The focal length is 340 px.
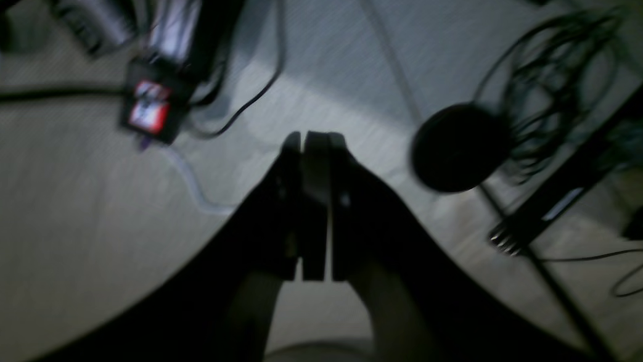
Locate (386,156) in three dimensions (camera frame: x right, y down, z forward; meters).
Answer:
(0.056, -0.021, 0.293)

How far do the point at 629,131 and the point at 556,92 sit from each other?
3.13 inches

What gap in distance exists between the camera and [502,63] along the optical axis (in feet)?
0.872

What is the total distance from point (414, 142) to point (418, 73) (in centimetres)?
5.7

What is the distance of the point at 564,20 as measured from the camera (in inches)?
9.96

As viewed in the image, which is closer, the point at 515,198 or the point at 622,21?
the point at 622,21

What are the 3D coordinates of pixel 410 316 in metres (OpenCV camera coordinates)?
(0.016, 0.024, 0.060)

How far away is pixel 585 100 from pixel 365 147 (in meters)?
0.189

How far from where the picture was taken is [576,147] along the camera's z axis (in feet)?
0.996

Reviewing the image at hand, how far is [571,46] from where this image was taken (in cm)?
26.3

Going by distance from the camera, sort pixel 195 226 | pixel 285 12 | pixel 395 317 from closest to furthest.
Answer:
pixel 395 317, pixel 285 12, pixel 195 226

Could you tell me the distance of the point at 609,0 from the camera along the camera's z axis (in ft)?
0.815

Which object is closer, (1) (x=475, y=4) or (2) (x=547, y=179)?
(1) (x=475, y=4)

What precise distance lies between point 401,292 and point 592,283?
444 mm

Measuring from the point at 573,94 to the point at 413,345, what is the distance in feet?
1.023

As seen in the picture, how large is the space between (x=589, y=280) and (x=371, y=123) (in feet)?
1.054

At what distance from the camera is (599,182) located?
12.45 inches

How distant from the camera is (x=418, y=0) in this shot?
0.787ft

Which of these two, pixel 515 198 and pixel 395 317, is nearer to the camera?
pixel 395 317

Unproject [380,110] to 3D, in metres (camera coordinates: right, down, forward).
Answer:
(0.047, -0.057, 0.275)

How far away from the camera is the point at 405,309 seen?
6.1 centimetres

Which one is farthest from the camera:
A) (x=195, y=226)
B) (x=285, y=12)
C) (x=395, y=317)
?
(x=195, y=226)

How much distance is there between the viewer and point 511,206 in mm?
329
